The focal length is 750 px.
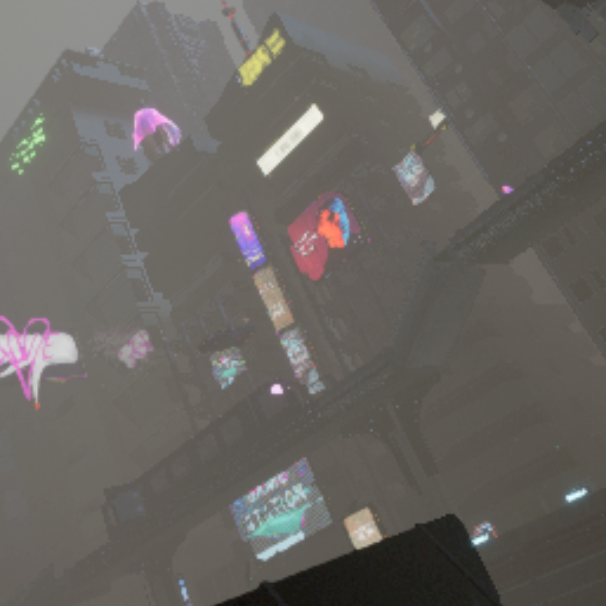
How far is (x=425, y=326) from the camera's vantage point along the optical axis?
4258 centimetres

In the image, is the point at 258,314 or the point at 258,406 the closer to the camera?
the point at 258,406

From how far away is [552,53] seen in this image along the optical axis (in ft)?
151

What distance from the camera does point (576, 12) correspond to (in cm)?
3001

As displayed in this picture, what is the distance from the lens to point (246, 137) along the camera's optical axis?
64.4 meters

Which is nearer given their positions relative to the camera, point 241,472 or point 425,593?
point 425,593

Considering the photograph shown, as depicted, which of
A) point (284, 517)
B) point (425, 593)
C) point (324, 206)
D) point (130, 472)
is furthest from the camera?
point (130, 472)

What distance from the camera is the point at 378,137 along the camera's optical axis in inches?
2416

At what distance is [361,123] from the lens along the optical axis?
199 feet

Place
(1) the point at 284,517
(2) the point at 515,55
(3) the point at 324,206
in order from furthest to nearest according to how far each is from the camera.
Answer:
(1) the point at 284,517
(3) the point at 324,206
(2) the point at 515,55

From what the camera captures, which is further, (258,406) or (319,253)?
(319,253)

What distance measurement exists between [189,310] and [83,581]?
78.3ft

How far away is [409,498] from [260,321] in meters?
20.1

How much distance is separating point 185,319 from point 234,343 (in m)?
18.4

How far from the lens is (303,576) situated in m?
13.7

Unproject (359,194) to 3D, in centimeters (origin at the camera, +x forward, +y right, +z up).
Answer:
(5487, 396, 819)

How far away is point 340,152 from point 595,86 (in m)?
19.1

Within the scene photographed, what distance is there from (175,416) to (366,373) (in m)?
38.3

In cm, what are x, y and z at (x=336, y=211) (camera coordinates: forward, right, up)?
(5598, 229, 712)

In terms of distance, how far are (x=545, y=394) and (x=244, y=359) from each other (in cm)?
2554

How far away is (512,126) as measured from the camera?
160 ft

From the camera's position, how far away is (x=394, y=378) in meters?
43.4

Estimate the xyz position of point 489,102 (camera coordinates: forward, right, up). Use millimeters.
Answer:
(48713, 11998, 13283)
